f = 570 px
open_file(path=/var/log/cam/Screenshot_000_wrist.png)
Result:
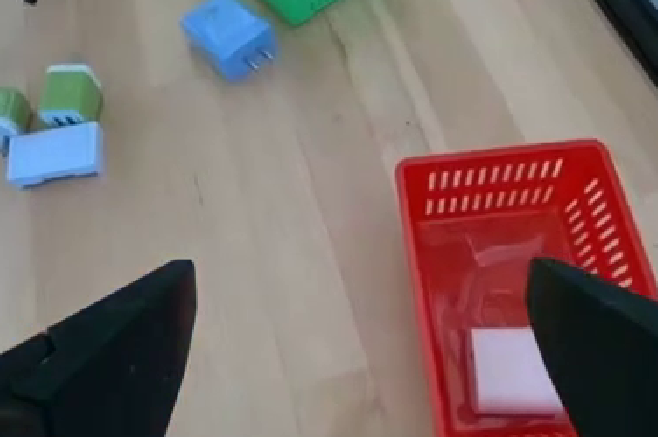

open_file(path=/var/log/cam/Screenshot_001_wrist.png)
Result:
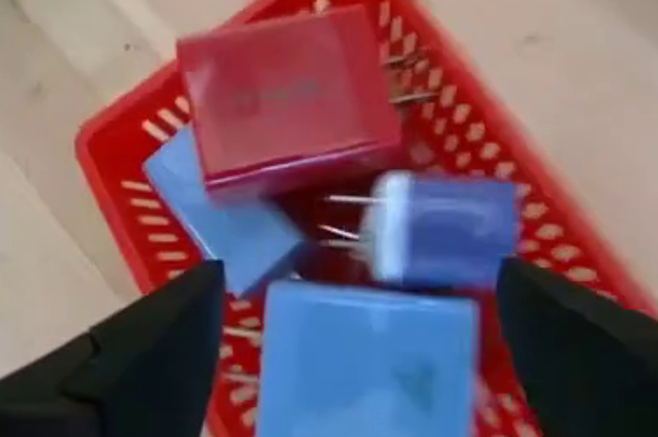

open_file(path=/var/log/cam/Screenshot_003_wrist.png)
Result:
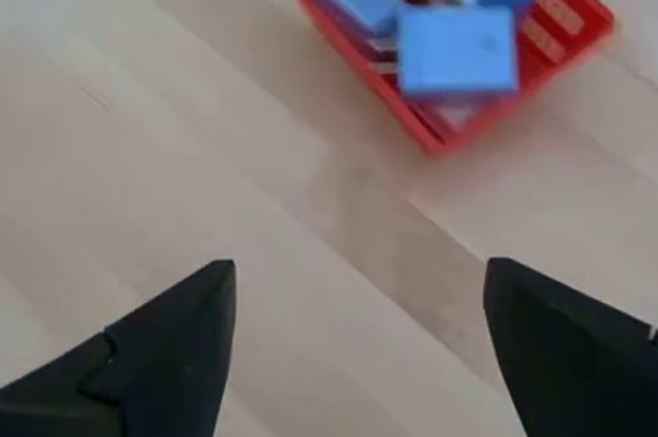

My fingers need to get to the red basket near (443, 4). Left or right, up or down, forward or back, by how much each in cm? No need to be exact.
Right: 6 cm, up: 4 cm, forward: 22 cm
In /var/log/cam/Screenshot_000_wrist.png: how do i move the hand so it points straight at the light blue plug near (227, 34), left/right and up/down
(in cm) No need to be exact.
Left: 7 cm, up: 2 cm
